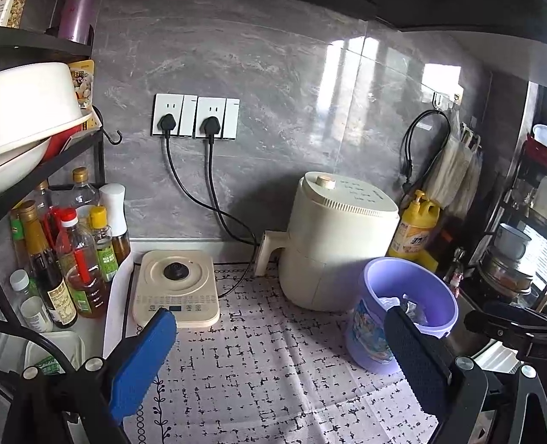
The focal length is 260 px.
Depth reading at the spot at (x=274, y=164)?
approximately 60.0 centimetres
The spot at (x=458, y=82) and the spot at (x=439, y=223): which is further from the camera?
the spot at (x=439, y=223)
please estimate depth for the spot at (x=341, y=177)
approximately 59.1 centimetres
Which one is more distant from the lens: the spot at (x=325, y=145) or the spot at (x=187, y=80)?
the spot at (x=325, y=145)
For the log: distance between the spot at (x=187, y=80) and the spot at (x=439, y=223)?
approximately 89.4 centimetres
